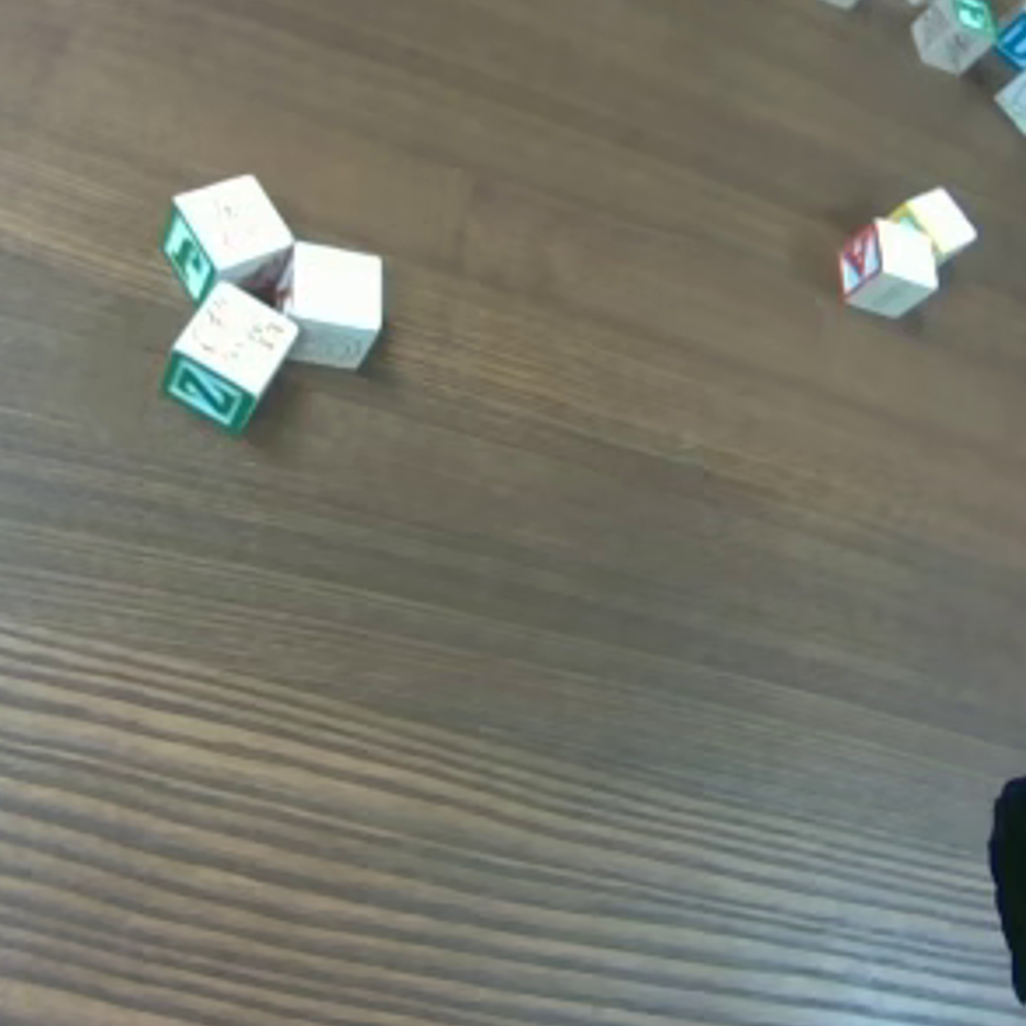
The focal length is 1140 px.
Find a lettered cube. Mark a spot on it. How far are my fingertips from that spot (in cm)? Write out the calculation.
Where the fingertips would meet: pixel (470, 811), depth ≈ 9.5 cm
Lettered cube: pixel (334, 281), depth ≈ 37.7 cm
Forward = object depth - fingertip depth = 37.7 - 9.5 = 28.2 cm
Right of the fingertips ≈ -4.8 cm
Down from the fingertips ≈ -7.6 cm
Distance = √(forward² + right² + down²) = √(28.2² + (-4.8)² + (-7.6)²) = 29.6 cm
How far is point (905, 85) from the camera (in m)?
0.61
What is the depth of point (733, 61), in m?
0.56
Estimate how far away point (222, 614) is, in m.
0.34
